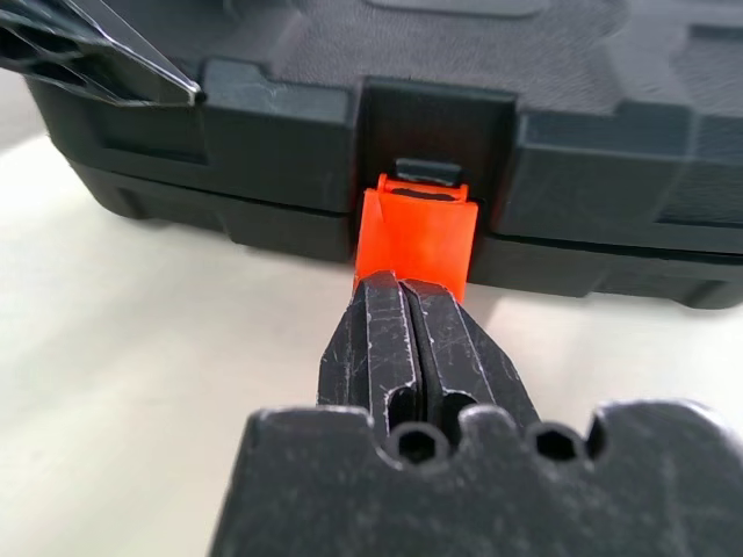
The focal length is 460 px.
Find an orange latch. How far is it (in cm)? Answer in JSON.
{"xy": [413, 236], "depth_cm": 10.3}
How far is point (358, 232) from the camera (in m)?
0.133
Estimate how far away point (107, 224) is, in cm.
16.4
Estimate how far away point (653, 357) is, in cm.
13.2
